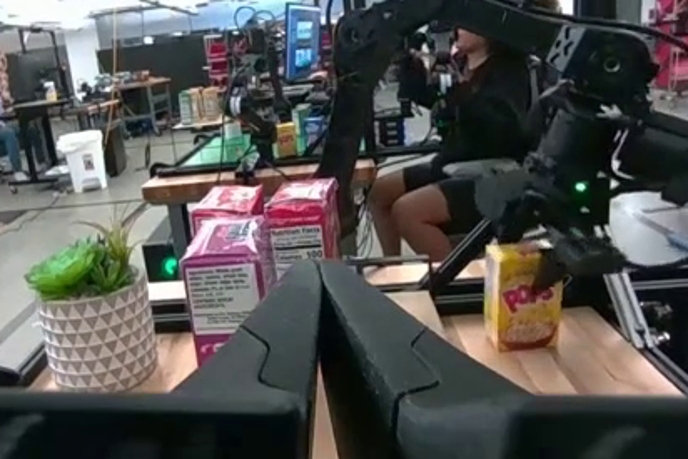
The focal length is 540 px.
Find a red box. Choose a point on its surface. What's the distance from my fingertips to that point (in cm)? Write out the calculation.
Where the fingertips would meet: pixel (322, 286), depth ≈ 11.0 cm
Red box: pixel (232, 201), depth ≈ 39.9 cm
Ahead = object depth - fingertip depth = 39.9 - 11.0 = 28.9 cm
Right of the fingertips ≈ -3.9 cm
Down from the fingertips ≈ -1.2 cm
Distance = √(ahead² + right² + down²) = √(28.9² + (-3.9)² + (-1.2)²) = 29.2 cm
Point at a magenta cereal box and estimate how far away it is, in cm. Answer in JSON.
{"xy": [226, 264], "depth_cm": 28.5}
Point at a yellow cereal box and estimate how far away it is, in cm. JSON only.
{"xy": [523, 311], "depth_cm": 61.4}
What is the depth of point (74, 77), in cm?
569.1
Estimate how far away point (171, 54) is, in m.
5.597
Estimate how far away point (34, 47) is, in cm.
552.1
